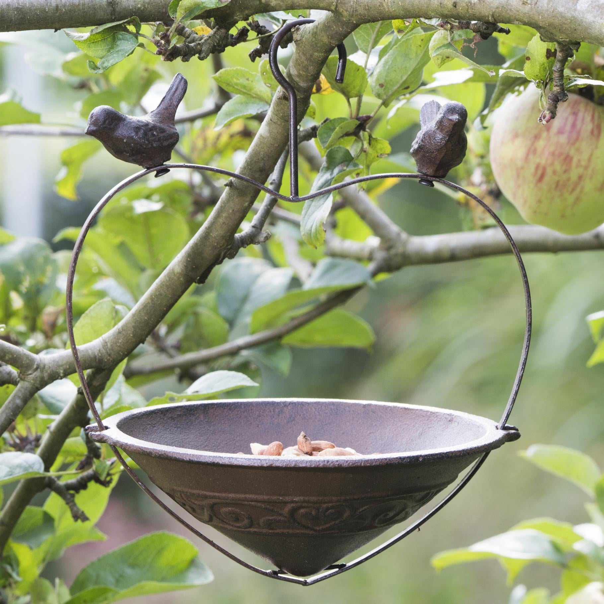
Query: Could you tell me the width of the curved wire hanger at [294, 196] (centimetres)? Number only.
Result: 24.0
Query: How long is it, the cast iron bowl at [301, 486] (centimetres)? Number only.
Result: 21.4
